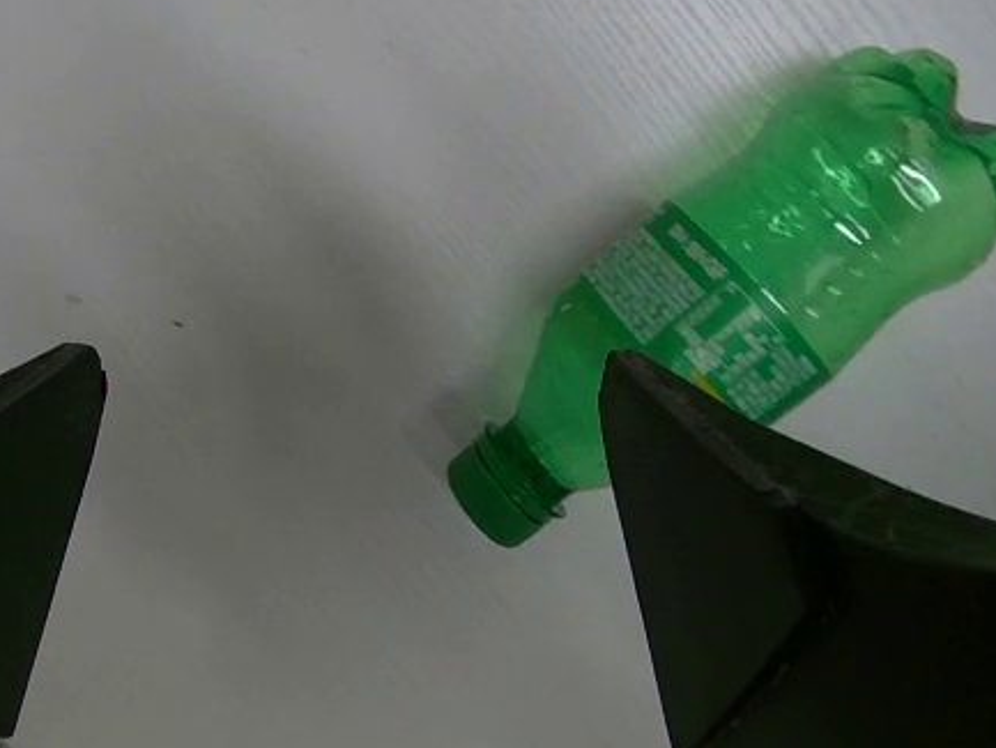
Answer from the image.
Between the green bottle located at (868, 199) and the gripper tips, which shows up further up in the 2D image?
the green bottle located at (868, 199)

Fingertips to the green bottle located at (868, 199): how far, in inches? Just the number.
5.4

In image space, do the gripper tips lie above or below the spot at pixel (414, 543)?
above

